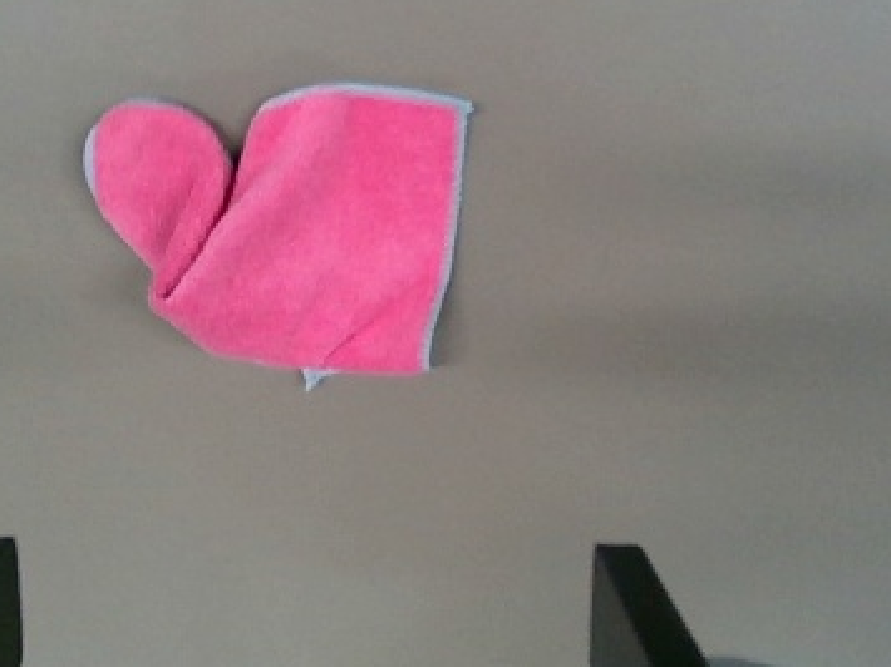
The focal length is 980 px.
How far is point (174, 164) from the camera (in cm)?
48.9
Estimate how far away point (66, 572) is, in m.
0.56
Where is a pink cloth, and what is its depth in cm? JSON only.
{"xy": [304, 257], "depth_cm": 49.7}
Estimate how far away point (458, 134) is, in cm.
49.3
